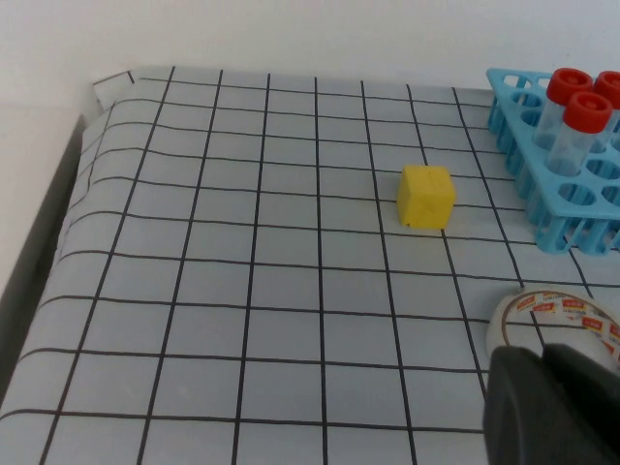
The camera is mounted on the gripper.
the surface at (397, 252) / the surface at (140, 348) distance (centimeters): 20.4
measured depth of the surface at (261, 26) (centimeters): 61.1
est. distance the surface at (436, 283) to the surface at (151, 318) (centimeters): 20.5
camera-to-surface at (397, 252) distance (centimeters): 46.0
